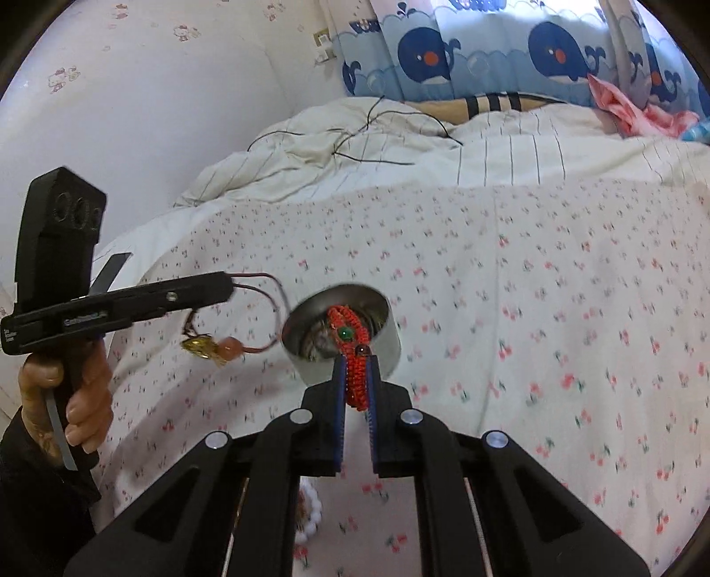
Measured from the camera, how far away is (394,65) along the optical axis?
0.71 metres

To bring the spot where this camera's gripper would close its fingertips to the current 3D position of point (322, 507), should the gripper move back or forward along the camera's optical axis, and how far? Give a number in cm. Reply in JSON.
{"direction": "forward", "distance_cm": 2.1}

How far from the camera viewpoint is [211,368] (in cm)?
29.1

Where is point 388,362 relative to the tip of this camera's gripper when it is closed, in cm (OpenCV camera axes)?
(2.5, 1.7, 9.0)

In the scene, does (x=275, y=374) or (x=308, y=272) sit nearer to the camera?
(x=275, y=374)

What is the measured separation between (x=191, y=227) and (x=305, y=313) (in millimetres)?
428

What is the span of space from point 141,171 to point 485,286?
897 millimetres

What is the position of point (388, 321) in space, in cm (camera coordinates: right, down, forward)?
(2.5, 1.8, 21.1)

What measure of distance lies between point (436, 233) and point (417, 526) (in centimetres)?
33.1

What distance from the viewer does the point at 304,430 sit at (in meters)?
0.07

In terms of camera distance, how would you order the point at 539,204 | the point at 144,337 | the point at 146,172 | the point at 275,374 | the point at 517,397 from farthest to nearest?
1. the point at 146,172
2. the point at 144,337
3. the point at 539,204
4. the point at 275,374
5. the point at 517,397

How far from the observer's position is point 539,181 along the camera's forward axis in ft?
1.28

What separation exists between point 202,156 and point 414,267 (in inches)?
32.45

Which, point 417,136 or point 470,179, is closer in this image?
point 470,179

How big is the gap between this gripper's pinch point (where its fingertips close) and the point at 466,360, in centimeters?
11.1

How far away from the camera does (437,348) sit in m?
0.22

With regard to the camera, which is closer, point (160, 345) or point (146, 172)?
point (160, 345)

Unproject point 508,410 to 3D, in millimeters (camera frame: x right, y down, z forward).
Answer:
(103, 76, 152)

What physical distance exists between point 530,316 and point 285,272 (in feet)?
1.01

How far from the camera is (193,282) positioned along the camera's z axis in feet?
0.47

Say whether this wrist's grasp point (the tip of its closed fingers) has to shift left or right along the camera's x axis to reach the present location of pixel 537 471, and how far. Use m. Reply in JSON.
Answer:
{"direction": "right", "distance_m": 0.045}

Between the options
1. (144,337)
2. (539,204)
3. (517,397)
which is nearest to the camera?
(517,397)

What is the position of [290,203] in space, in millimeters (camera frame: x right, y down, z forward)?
(-161, -229, 633)

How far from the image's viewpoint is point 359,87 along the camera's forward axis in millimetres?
820

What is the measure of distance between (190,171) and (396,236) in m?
0.74

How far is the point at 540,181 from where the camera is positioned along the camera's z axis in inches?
15.33

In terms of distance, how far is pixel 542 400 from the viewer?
144 millimetres
